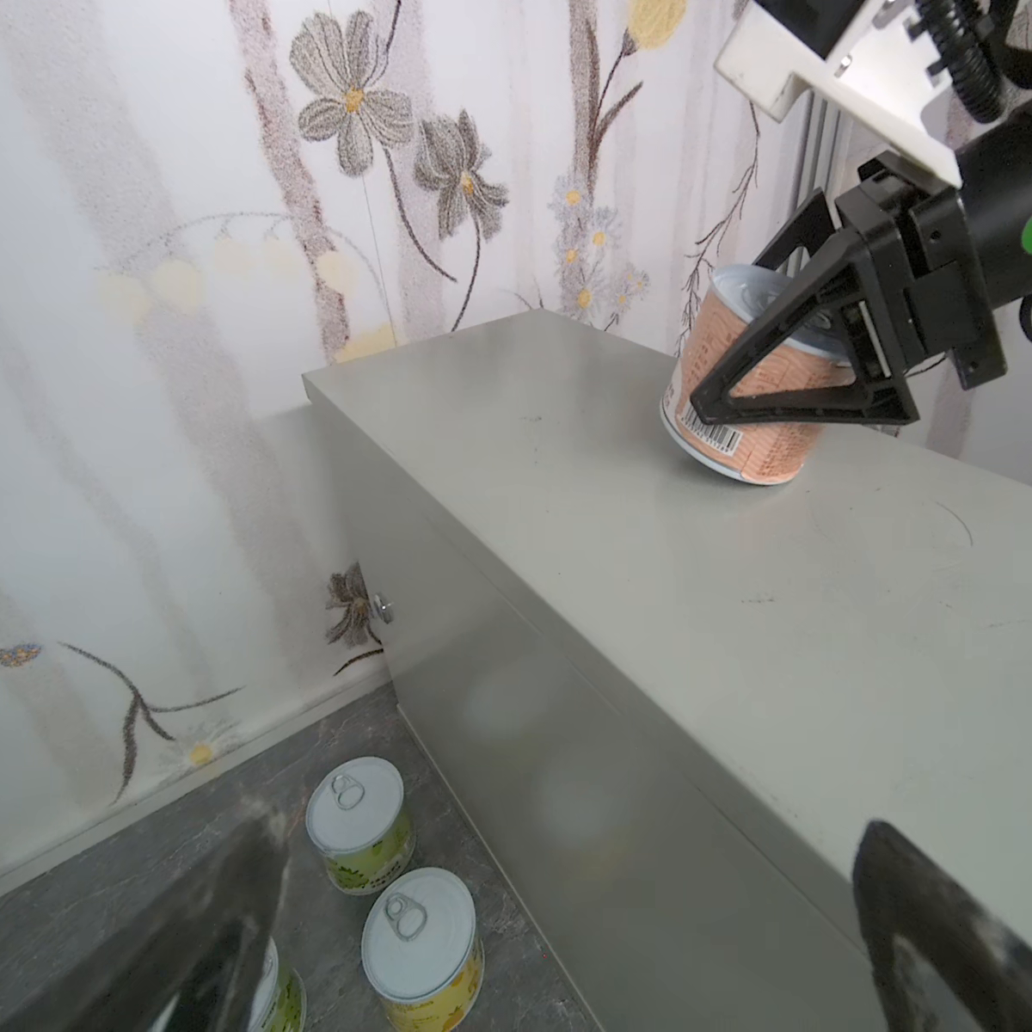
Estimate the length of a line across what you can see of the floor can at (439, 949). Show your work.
Physical size ≈ 8.1 cm
Edge pixels: (360, 949), (482, 949)
Size in the image = 482 − 360 = 122 px
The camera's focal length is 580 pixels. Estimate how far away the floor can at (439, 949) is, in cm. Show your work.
Depth = focal length × physical size ÷ size in the image = 580 × 8.1 ÷ 122 = 38.5 cm
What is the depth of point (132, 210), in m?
0.399
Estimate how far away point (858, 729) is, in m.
0.163
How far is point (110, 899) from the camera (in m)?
0.468
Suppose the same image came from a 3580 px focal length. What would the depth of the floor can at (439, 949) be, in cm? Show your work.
Depth = focal length × physical size ÷ size in the image = 3580 × 8.1 ÷ 122 = 237.7 cm
